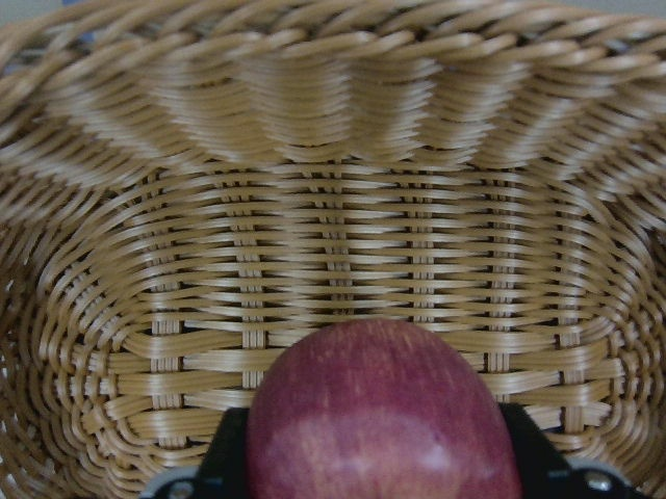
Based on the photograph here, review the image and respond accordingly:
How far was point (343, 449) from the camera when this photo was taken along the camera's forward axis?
10.8cm

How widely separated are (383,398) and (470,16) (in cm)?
9.5

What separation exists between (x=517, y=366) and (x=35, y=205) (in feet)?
0.613

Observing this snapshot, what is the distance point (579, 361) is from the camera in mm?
195

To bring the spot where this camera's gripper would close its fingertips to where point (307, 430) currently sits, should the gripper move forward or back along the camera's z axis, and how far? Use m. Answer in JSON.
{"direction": "back", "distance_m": 0.047}

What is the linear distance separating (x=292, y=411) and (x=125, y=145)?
0.098 m

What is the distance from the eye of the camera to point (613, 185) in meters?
0.181

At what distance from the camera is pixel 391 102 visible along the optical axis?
0.479ft

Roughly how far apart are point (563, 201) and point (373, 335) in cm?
10.2

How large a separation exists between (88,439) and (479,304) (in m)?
0.161

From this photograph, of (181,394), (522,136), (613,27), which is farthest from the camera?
(181,394)

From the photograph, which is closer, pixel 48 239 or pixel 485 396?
pixel 485 396

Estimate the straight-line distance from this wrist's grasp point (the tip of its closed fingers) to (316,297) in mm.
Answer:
50

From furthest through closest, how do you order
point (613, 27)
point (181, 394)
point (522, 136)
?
point (181, 394) > point (522, 136) > point (613, 27)

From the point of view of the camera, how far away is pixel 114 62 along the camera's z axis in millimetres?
115

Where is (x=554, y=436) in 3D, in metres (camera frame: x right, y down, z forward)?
(0.090, 0.077, 0.199)

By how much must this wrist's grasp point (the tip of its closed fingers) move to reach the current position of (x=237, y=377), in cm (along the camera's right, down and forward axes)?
(-4.9, -0.8, 2.7)

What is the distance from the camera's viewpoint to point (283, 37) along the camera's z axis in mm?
117

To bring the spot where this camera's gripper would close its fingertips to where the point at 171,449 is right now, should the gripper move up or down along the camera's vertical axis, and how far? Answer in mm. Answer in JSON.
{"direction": "down", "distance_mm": 21}

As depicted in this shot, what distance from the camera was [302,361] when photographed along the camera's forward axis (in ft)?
0.441

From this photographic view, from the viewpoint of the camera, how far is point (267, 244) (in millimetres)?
182

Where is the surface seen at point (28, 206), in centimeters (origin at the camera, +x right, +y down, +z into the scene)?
(-10.1, -1.4, 15.9)

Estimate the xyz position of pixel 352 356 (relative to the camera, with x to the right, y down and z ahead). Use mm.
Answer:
(5, 29, 130)

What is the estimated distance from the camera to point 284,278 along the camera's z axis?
18.3 cm

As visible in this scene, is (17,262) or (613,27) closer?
(613,27)

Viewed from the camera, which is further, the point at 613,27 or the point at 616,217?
the point at 616,217
